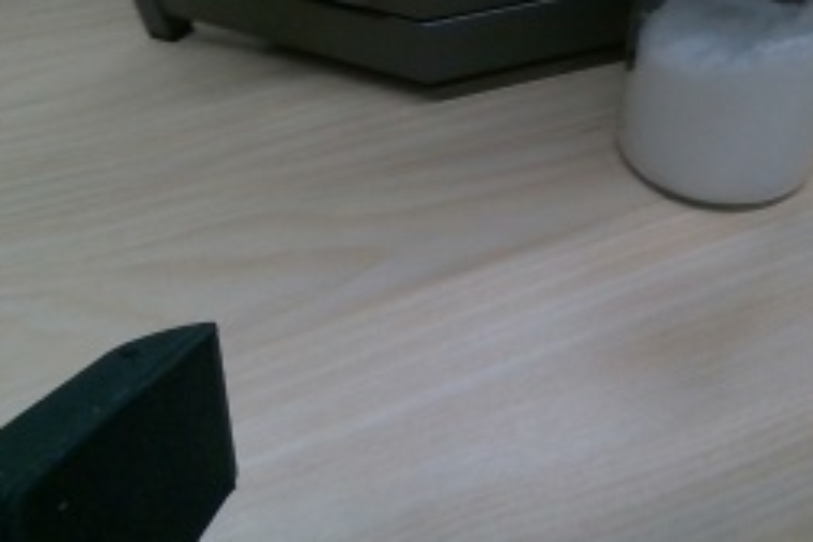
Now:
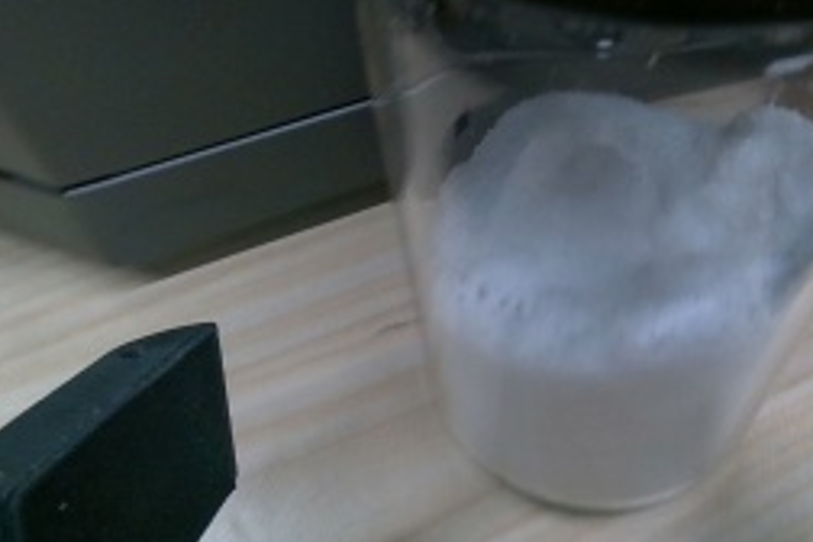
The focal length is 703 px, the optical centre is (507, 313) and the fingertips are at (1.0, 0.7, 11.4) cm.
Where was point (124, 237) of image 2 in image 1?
[444, 59]
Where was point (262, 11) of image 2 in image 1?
out of view
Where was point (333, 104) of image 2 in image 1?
out of view
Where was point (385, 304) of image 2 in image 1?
[584, 118]
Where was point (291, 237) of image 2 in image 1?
[528, 83]
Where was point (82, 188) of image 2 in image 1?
[431, 23]
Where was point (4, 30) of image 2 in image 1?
out of view
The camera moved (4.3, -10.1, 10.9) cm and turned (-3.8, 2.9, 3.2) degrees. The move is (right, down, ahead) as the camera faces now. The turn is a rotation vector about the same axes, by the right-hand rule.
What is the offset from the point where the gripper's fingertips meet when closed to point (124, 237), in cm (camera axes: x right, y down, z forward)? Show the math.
Same point in image 1: (444, 59)
Lens distortion: small
Corrected for the turn = (444, 59) rotated by (3.8, -2.9, -3.2) degrees = (390, 8)
Disparity in x = 390 − 124 = 266 px
Pixels from centre = 390 − 507 = -117 px
Depth = (focal length × move right − pixels from centre × move ahead) / disparity = (703 × 4.3 − (-117) × 10.9) / 266 = (3022.9 − (-1275.3)) / 266 = 4298.2 / 266 = 16.2 cm
Right of the camera = (x − centre x) × depth / focal length = (124 − 507) × 16.2 / 703 = -8.8 cm
Down from the camera = (y − centre y) × depth / focal length = (237 − 313) × 16.2 / 703 = -1.8 cm
From the fingertips = (right, down, depth) − fingertips = (-8.8, -1.8, 16.2) − (1.0, 0.7, 11.4) = (-9.8, -2.5, 4.8) cm
Between the fingers? no
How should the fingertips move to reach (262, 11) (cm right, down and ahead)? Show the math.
Same point in image 1: out of view, so can't triangulate
Depth ≈ 14.7 cm
Right of the camera = (x − centre x) × depth / focal length = (262 − 507) × 14.7 / 703 = -5.1 cm
Down from the camera = (y − centre y) × depth / focal length = (11 − 313) × 14.7 / 703 = -6.3 cm
From the fingertips = (right, down, depth) − fingertips = (-5.1, -6.3, 14.7) − (1.0, 0.7, 11.4) = (-6.1, -7.0, 3.3) cm
Between the fingers? no
